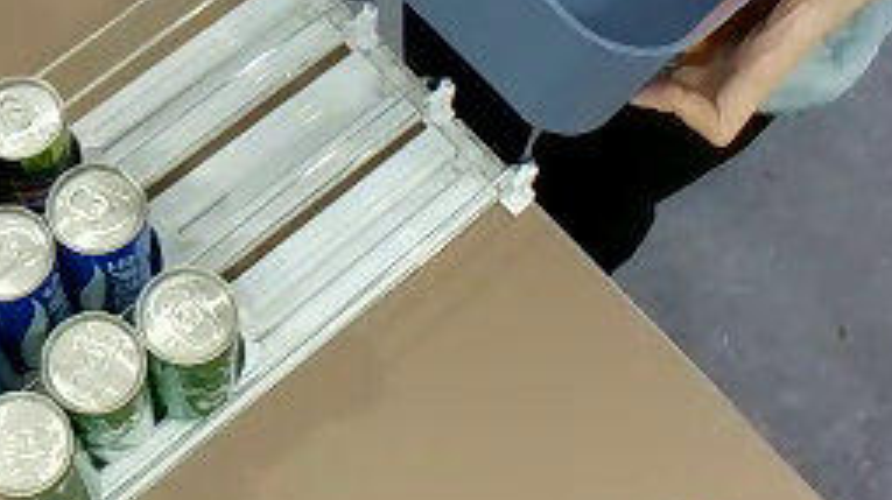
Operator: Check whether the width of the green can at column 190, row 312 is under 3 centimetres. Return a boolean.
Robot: false
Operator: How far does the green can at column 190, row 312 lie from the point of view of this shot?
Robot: About 62.1 centimetres from the camera.
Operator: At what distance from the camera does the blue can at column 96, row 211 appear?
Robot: Around 63.9 centimetres.
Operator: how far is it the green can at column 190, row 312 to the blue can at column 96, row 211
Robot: Close to 7.3 centimetres.
